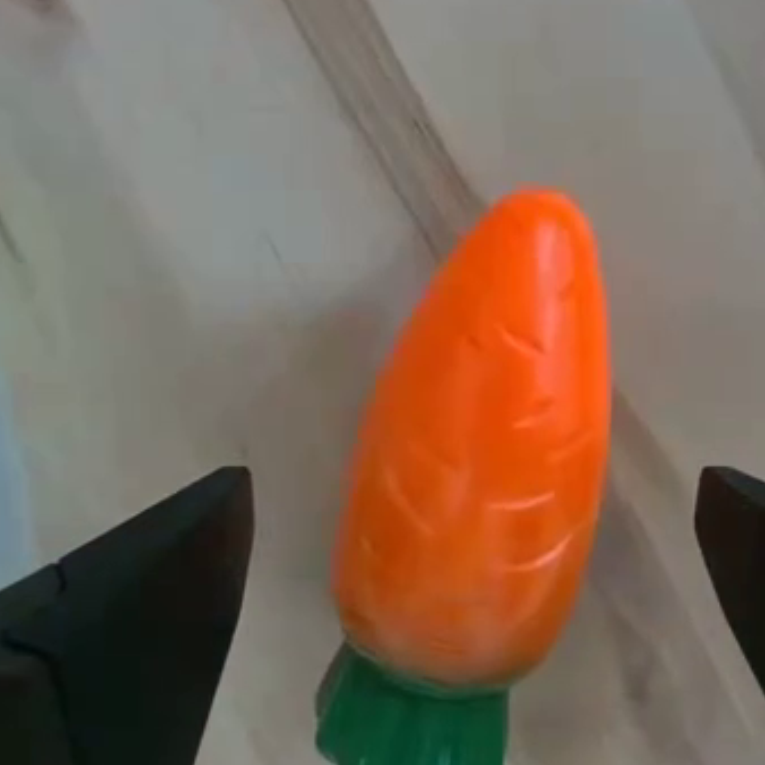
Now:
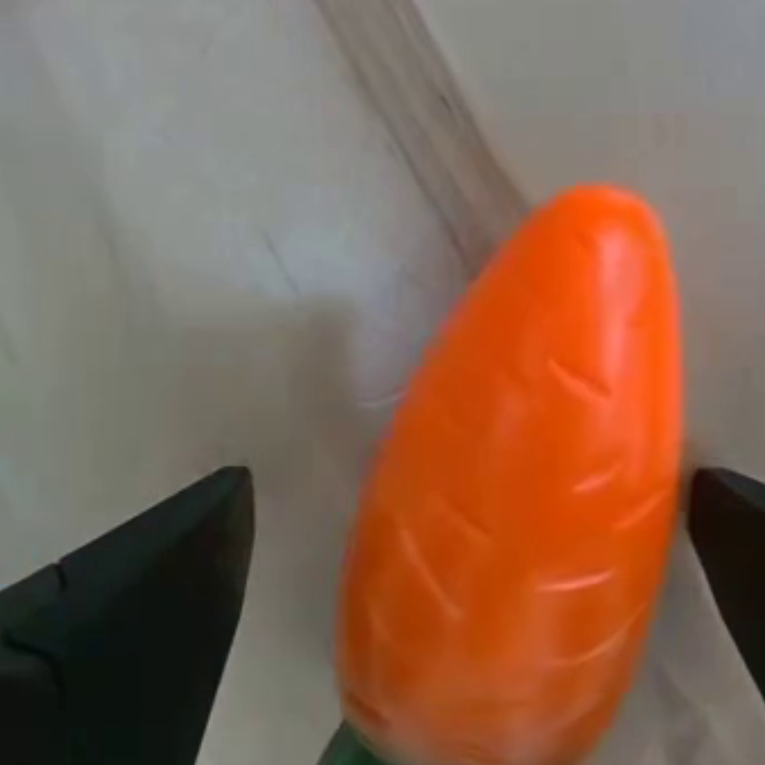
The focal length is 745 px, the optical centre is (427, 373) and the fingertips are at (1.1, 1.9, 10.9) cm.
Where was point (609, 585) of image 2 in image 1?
[551, 504]
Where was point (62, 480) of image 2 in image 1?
[101, 460]
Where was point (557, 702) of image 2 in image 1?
[513, 601]
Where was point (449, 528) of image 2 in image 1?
[419, 463]
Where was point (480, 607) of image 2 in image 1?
[447, 525]
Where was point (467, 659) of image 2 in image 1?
[438, 569]
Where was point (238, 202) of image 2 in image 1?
[250, 220]
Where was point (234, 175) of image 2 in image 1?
[246, 197]
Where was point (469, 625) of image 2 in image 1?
[439, 540]
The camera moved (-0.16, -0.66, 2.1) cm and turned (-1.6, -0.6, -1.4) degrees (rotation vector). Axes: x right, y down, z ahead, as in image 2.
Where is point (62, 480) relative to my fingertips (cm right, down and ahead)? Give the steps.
In image 1: (101, 460)
Lens distortion: small
Without the rotation = (101, 460) rotated by (1.6, 0.6, 1.4) degrees = (109, 431)
Shift in y = 431 - 480 = -49 px
Pixels from centre = 431 - 373 = 58 px
Depth = (focal length × move down - pixels from centre × move ahead) / shift = (745 × (-0.66) - 58 × 2.1) / (-49) = (-491.7 - 121.8) / (-49) = -613.5 / (-49) = 12.5 cm
Right of the camera = (x - centre x) × depth / focal length = (62 - 427) × 12.5 / 745 = -6.1 cm
Down from the camera = (y - centre y) × depth / focal length = (480 - 373) × 12.5 / 745 = 1.8 cm
Offset = (right, down, depth) - fingertips = (-6.1, 1.8, 12.5) - (1.1, 1.9, 10.9) = (-7.2, -0.1, 1.6) cm
Between the fingers? no
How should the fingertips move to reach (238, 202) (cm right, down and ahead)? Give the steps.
In image 1: (250, 220)
Lens distortion: small
Without the rotation = (250, 220) rotated by (1.6, 0.6, 1.4) degrees = (261, 194)
Shift in x = 261 - 238 = 23 px
Pixels from centre = 261 - 427 = -166 px
Depth = (focal length × move right - pixels from centre × move ahead) / shift = (745 × (-0.16) - (-166) × 2.1) / 23 = (-119.2 - (-348.6)) / 23 = 229.4 / 23 = 10.0 cm
Right of the camera = (x - centre x) × depth / focal length = (238 - 427) × 10.0 / 745 = -2.5 cm
Down from the camera = (y - centre y) × depth / focal length = (202 - 373) × 10.0 / 745 = -2.3 cm
Offset = (right, down, depth) - fingertips = (-2.5, -2.3, 10.0) - (1.1, 1.9, 10.9) = (-3.6, -4.2, -0.9) cm
Between the fingers? no
